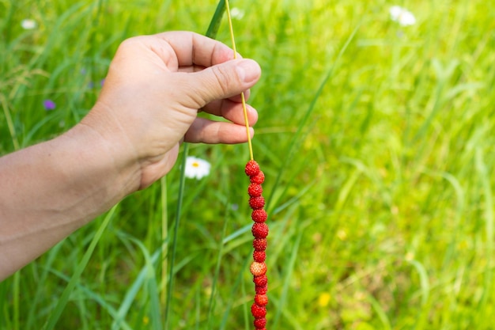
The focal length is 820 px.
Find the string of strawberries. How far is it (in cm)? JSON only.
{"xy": [258, 244], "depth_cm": 59.4}
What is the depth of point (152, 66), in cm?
64.4
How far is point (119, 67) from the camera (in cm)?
64.4
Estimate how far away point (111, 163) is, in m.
0.61
